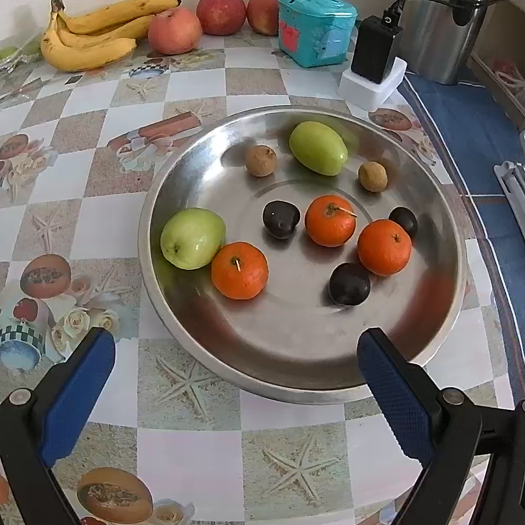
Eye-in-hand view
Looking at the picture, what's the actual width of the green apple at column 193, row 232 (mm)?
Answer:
~36 millimeters.
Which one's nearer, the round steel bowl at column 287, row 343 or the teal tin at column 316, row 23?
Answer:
The round steel bowl.
